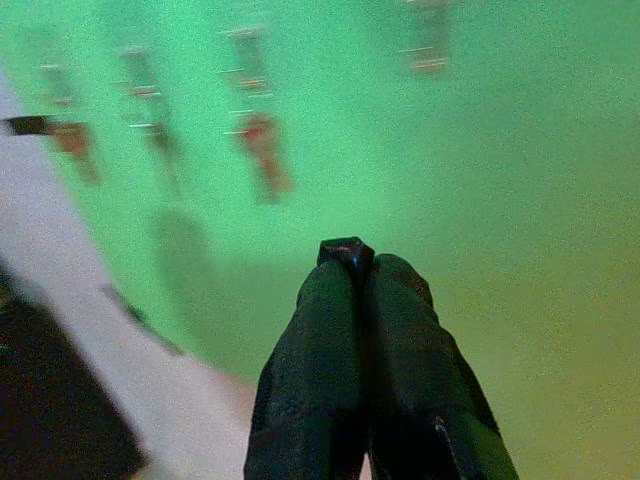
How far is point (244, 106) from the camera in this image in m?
0.200

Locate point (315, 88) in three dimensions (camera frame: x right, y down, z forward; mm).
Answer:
(-2, -62, 172)

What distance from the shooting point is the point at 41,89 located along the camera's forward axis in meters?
0.302

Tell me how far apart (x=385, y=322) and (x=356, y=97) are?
0.116 metres

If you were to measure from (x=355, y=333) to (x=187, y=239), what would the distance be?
0.253 m

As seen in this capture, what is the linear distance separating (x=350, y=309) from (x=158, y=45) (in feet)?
0.645

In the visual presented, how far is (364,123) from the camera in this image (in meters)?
0.168

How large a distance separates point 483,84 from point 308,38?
7.1 centimetres

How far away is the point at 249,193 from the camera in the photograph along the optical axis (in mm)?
233

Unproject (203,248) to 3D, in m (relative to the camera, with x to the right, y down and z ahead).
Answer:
(-0.085, 0.009, 0.296)

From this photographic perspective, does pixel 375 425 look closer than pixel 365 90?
Yes

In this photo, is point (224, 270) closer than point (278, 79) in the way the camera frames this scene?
No

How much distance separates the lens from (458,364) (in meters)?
0.068

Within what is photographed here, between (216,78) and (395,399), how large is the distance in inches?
7.21

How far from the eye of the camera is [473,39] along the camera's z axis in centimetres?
13.0

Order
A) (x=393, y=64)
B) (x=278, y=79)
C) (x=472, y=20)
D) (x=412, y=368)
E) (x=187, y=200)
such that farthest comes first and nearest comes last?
(x=187, y=200) > (x=278, y=79) > (x=393, y=64) > (x=472, y=20) > (x=412, y=368)

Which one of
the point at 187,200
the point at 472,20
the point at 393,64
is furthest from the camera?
the point at 187,200

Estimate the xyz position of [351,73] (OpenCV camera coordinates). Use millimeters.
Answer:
(12, -64, 159)

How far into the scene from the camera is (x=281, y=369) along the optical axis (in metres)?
0.066

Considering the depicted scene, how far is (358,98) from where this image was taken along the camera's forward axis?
6.44 inches

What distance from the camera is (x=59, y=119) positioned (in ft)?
1.016

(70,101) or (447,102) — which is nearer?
(447,102)
